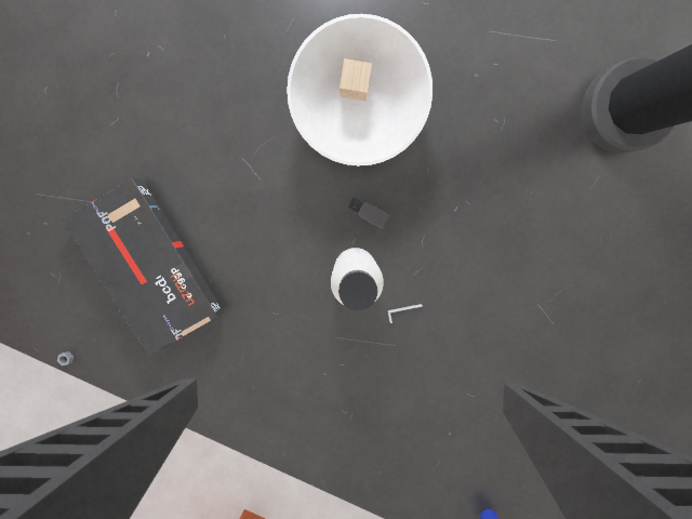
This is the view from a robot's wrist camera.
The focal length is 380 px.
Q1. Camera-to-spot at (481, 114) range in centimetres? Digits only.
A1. 40.0

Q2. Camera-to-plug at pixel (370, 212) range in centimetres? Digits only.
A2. 40.4

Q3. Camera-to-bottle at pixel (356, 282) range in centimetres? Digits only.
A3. 29.3

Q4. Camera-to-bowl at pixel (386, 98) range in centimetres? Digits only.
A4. 39.4

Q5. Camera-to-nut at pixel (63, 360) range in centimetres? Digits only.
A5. 43.0

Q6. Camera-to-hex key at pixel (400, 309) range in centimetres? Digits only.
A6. 42.1

